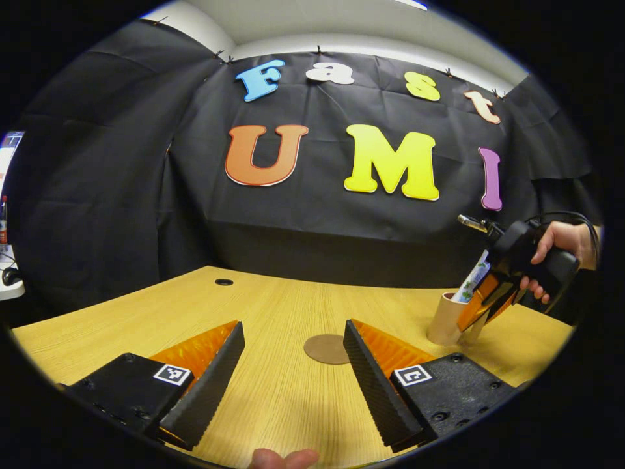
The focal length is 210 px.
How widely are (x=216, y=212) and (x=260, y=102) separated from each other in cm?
56.6

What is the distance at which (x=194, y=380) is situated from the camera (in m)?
0.06

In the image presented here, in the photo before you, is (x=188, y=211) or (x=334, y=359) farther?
(x=188, y=211)

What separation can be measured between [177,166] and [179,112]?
339 mm

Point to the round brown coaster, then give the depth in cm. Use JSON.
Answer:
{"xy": [326, 348], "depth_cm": 26.8}

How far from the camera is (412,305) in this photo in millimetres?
473

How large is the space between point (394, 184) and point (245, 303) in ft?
2.03

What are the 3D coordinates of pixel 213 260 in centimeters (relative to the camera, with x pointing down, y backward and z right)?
(11.0, -70.6, -36.5)

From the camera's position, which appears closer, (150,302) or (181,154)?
(150,302)

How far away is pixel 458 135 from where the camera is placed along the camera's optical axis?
0.63 m

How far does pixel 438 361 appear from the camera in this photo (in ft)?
0.23

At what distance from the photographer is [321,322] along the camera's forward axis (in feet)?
1.20

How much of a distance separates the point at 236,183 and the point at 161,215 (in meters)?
0.34

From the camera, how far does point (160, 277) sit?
660 mm

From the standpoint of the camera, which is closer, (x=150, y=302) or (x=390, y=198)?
(x=150, y=302)

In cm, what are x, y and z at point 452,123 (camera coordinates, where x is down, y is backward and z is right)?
(-55.7, -63.4, 62.6)

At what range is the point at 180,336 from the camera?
23.1 centimetres

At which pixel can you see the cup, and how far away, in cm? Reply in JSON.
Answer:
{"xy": [443, 319], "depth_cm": 27.6}

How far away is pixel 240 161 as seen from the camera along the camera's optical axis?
680mm
